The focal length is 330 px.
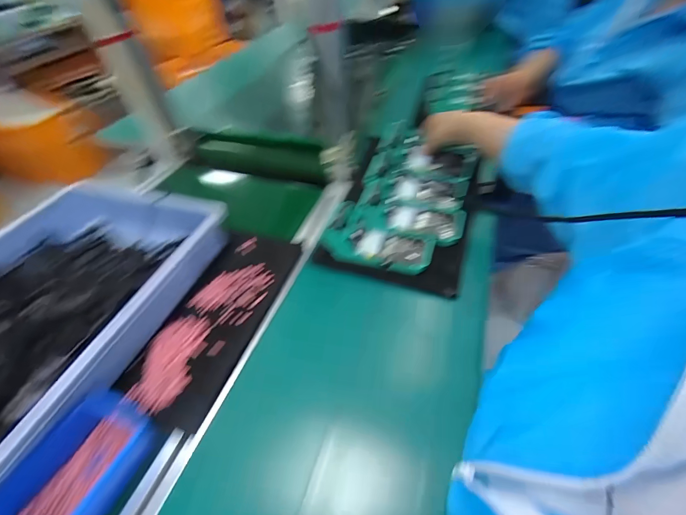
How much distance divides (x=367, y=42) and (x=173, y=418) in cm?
116.4

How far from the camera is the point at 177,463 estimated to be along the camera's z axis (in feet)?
1.26

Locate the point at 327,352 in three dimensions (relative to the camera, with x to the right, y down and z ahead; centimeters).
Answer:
(-3.9, 23.4, 80.3)

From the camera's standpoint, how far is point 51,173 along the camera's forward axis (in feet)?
5.70

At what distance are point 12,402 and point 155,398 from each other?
0.14 metres

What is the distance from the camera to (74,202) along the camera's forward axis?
1.970 feet

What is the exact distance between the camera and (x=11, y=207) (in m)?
1.74

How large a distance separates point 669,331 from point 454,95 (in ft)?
2.48

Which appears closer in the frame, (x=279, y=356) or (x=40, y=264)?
(x=40, y=264)

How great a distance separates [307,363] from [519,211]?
0.57 metres

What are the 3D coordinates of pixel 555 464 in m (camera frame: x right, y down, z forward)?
(0.132, 0.129, 0.203)

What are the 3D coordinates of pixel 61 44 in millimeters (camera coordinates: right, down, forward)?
(-1525, -1152, 1768)

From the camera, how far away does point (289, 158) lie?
833 millimetres

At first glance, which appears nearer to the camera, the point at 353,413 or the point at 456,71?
the point at 353,413

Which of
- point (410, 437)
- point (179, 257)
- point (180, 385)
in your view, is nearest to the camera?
point (180, 385)

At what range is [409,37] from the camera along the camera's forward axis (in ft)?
3.60

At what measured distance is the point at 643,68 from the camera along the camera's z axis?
56.0 centimetres

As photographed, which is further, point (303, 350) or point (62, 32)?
point (62, 32)

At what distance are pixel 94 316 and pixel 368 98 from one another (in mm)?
730

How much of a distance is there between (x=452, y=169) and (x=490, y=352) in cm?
41.9

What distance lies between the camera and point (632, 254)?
231mm

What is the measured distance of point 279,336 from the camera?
2.596 feet

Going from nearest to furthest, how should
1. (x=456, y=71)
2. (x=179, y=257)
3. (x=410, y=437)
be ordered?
(x=179, y=257), (x=410, y=437), (x=456, y=71)
